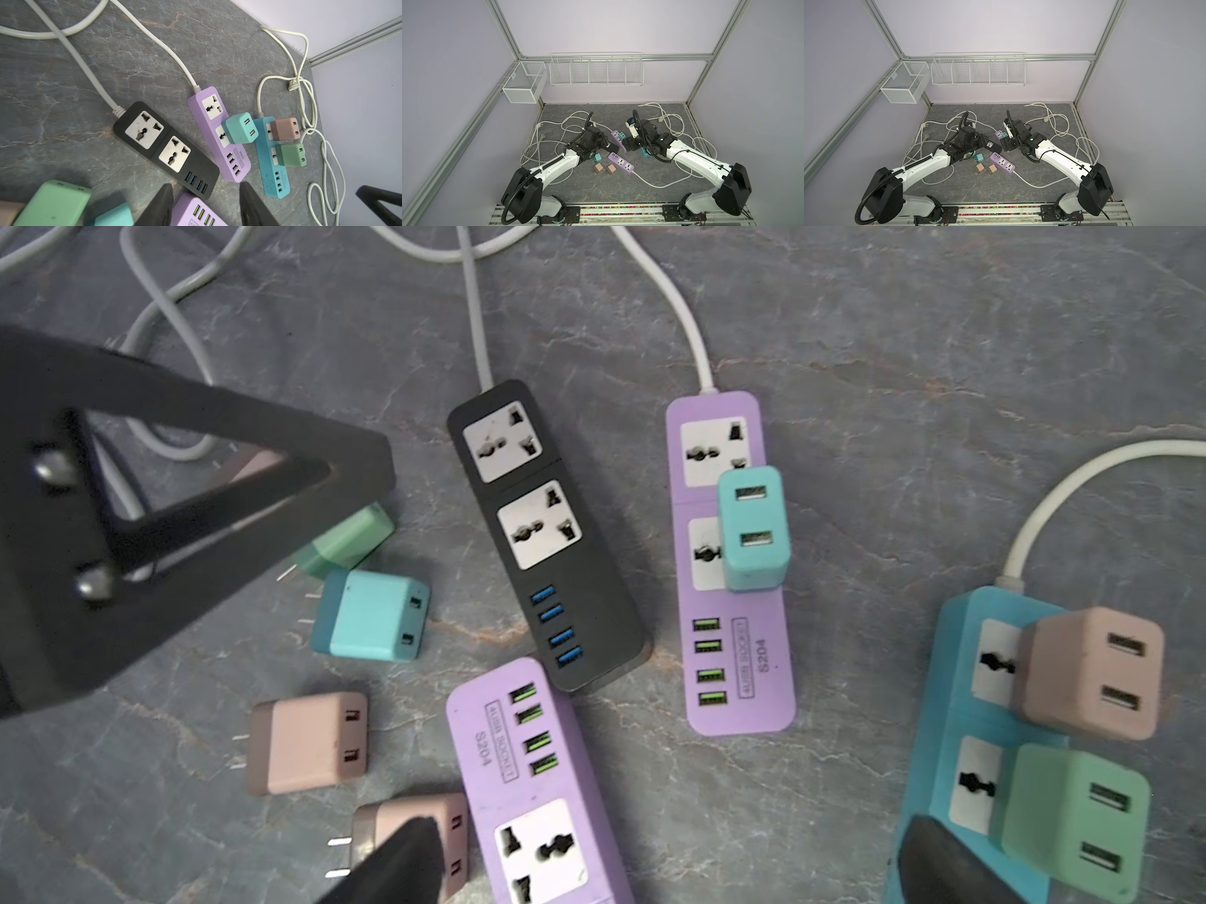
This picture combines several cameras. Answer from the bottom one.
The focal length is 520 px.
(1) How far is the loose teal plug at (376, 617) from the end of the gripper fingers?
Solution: ~22.4 cm
